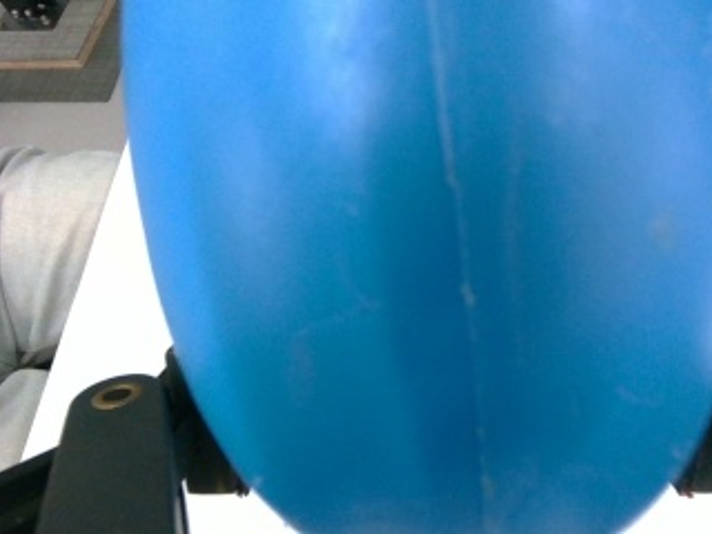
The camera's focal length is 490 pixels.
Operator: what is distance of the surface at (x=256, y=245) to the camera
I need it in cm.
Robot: 5.6 cm
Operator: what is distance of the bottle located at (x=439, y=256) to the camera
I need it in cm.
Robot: 5.1 cm
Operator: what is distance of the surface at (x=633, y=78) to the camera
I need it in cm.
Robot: 4.9 cm
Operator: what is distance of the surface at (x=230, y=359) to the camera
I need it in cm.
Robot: 6.3 cm
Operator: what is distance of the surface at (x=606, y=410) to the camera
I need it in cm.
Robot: 6.0 cm
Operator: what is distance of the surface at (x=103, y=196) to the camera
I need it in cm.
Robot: 42.4 cm
